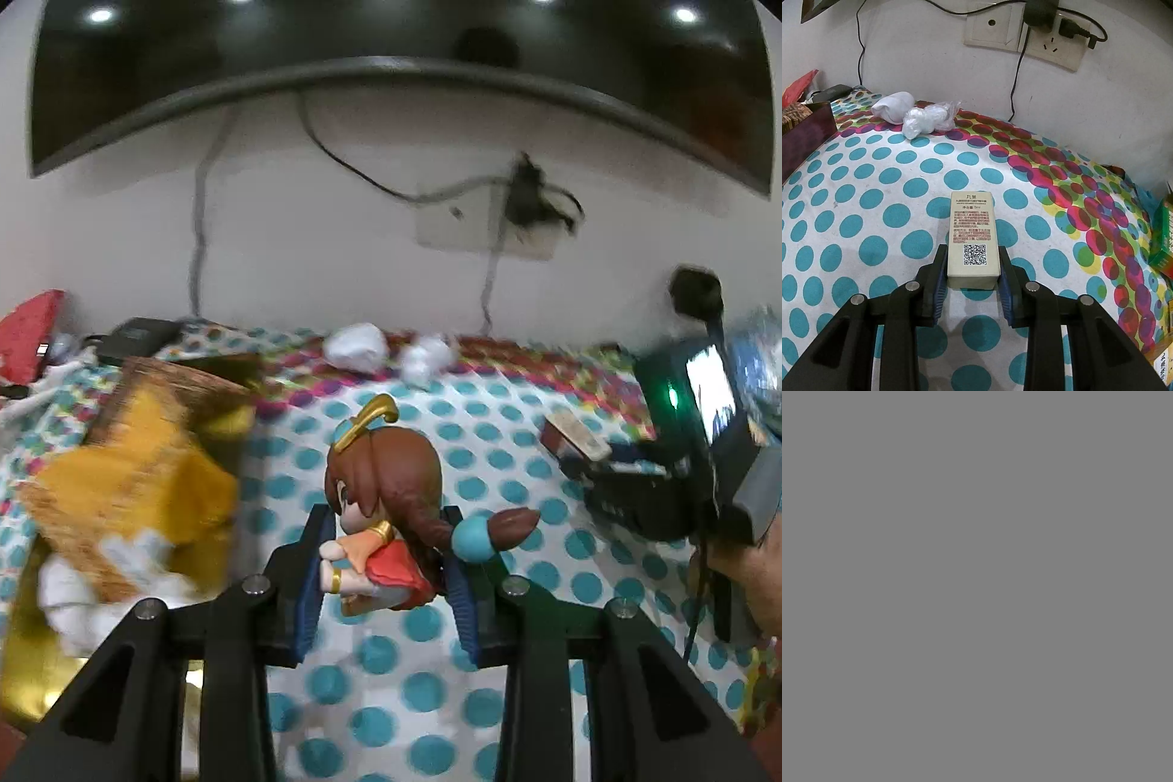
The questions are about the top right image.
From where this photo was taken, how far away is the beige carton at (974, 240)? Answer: 106 mm
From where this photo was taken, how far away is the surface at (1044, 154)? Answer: 232 mm
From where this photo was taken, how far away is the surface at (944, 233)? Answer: 138 mm
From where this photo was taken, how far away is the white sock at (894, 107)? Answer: 214 mm
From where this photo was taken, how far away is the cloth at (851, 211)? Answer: 139 mm
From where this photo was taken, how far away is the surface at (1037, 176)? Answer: 198 mm
